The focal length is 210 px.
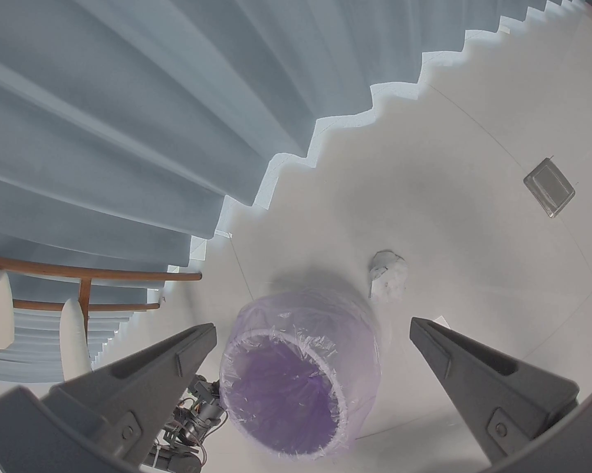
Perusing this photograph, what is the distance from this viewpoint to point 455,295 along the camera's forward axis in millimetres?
371

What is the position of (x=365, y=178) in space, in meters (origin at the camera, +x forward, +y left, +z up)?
(0.506, -0.175, 0.147)

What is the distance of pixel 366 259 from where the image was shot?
47.9 cm

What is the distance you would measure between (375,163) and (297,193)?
0.748ft

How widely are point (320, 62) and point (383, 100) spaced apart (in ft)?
0.777

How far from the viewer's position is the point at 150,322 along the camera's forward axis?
2.895 feet

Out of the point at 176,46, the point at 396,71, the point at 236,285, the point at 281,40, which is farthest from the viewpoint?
the point at 236,285

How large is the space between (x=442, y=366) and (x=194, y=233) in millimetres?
701

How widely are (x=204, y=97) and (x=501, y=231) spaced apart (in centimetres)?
71.2

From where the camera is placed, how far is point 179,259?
0.722 m

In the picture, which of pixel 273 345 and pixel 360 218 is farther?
pixel 360 218

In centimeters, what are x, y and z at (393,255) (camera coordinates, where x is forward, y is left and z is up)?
(43.3, -21.0, -4.4)

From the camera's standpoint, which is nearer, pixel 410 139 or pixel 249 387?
pixel 249 387

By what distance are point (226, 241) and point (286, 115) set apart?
444mm

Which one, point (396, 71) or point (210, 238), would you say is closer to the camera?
point (396, 71)

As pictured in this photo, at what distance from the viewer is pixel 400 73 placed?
0.423m

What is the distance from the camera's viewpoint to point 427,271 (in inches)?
16.11

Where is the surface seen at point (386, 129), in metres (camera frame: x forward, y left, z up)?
(0.492, -0.236, 0.282)

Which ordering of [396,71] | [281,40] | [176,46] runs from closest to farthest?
1. [176,46]
2. [281,40]
3. [396,71]

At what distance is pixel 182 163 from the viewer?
16.32 inches

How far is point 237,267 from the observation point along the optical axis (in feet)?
2.177

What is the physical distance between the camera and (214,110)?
43.2cm

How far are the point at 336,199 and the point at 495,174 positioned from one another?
15.68 inches
